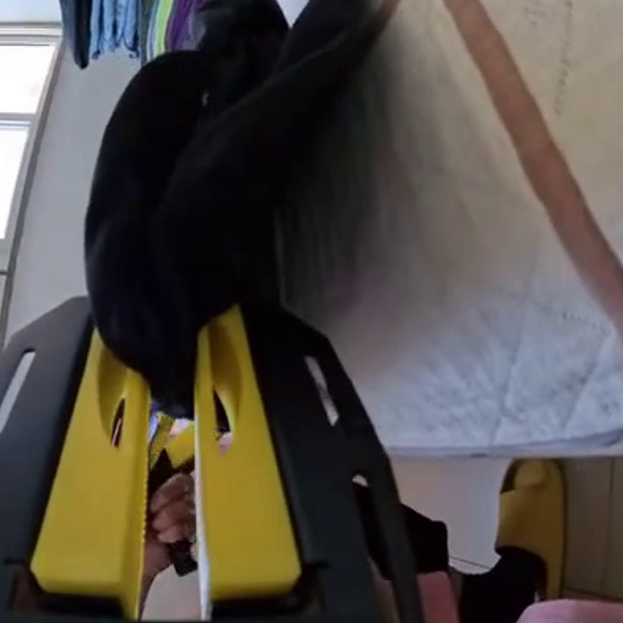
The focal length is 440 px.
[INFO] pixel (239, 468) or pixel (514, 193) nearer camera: pixel (239, 468)
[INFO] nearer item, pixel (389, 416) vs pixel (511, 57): pixel (511, 57)
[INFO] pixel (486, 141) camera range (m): 0.119
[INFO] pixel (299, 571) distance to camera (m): 0.061
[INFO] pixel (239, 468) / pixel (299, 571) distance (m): 0.020
